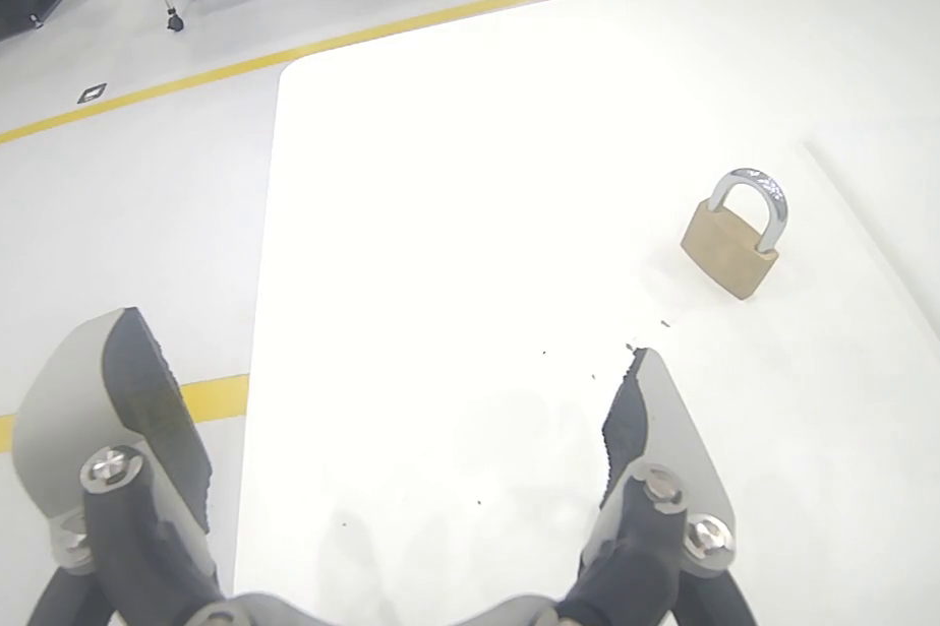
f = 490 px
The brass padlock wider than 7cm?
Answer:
Nope.
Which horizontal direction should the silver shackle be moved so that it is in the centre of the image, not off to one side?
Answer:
Left.
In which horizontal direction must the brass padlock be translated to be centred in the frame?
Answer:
Left.
